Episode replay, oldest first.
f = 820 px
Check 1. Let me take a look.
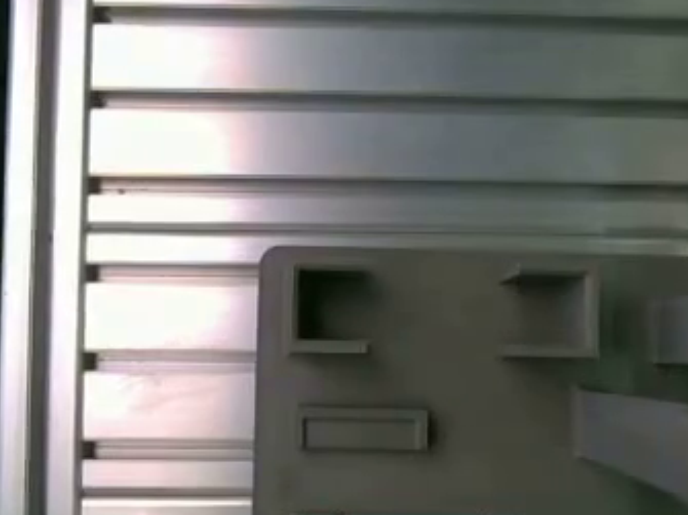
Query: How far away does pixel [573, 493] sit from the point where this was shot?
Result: It's roughly 14.0 inches from the lens.
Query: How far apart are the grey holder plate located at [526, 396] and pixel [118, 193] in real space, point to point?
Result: About 8.2 inches apart.
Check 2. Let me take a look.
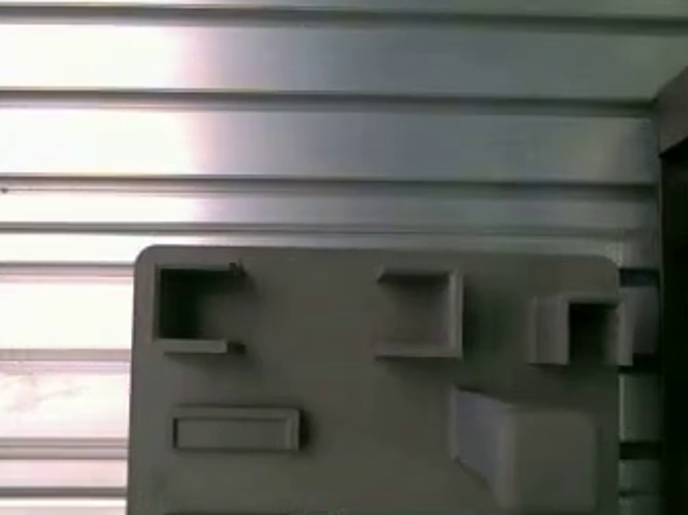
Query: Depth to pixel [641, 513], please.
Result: It's 14.3 inches away.
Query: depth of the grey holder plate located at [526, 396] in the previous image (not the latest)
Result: I'd estimate 14.2 inches.
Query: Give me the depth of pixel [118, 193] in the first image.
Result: It's roughly 14.9 inches from the lens.
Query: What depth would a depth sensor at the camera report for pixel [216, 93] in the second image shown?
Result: That's 15.0 inches.
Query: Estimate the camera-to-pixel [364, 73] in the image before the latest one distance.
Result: The camera is 15.1 inches from pixel [364, 73] in the image before the latest one.
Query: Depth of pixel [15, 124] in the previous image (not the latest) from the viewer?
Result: 14.9 inches from the camera.
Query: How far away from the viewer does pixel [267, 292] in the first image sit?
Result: It's roughly 14.4 inches from the lens.
